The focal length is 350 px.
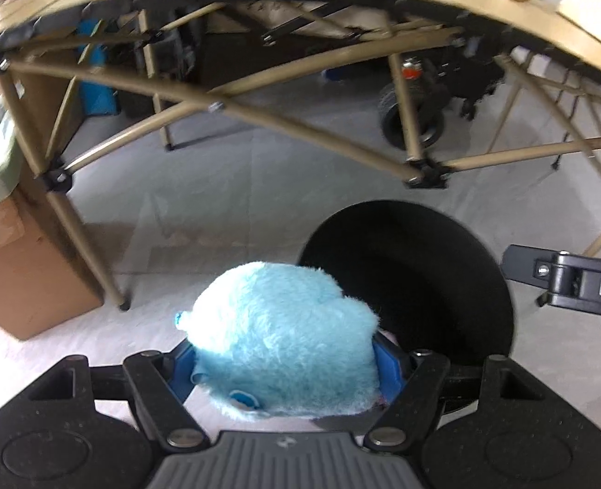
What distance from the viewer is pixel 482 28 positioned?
0.133 metres

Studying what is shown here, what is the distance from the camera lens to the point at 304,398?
113mm

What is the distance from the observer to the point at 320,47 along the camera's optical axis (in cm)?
111.0

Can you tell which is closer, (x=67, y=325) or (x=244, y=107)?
(x=244, y=107)

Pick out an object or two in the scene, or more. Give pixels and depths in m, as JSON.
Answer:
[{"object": "fluffy light-blue toy", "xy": [285, 340], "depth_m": 0.115}]

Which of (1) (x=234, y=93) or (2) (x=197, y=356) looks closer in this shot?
(2) (x=197, y=356)

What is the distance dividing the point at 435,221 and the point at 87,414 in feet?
1.189

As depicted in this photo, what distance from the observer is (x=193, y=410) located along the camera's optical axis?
1.513 ft

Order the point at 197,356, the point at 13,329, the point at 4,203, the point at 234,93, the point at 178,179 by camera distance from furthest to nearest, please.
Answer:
the point at 178,179 → the point at 13,329 → the point at 4,203 → the point at 234,93 → the point at 197,356

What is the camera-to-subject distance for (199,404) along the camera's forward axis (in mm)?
468

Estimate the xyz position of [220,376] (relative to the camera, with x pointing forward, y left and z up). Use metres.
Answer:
(0.113, 0.028, -0.046)

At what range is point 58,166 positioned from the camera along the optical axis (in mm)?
297

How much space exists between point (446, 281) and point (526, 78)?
25.3 cm

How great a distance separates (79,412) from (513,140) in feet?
4.133

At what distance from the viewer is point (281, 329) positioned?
4.62 inches

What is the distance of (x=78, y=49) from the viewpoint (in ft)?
2.267

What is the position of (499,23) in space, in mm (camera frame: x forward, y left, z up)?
(130, -104, 115)

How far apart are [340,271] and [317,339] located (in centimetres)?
30.3
